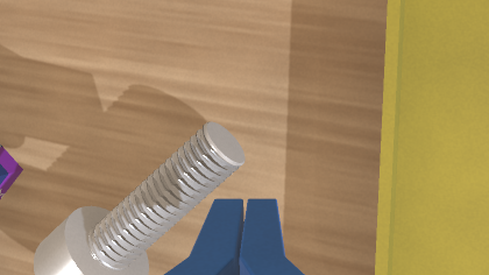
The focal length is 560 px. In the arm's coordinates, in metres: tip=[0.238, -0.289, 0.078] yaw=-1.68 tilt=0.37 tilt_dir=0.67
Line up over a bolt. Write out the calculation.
Bolt: at (107, 251)
Going straight down, the gripper lands at: (298, 194)
Gap right in the image ≈ -0.051 m
Gap up in the image ≈ -0.015 m
Image right, in the arm's axes = (cos(yaw), sin(yaw)) = (cos(-1.68), sin(-1.68)) = (-0.109, -0.994)
Image up, in the arm's axes = (-sin(yaw), cos(yaw)) = (0.994, -0.109)
Move = gap right × image right + gap up × image up = -0.051 × (-0.109, -0.994) + (-0.015) × (0.994, -0.109) = (-0.009, 0.052) m
Target = tip + move = (0.238, -0.289) + (-0.009, 0.052) = (0.229, -0.237) m
Length of the move = √((-0.009)² + 0.052²) = 0.053 m
Lined up already (within 0.02 m)? 0.053 ≥ 0.02, so no
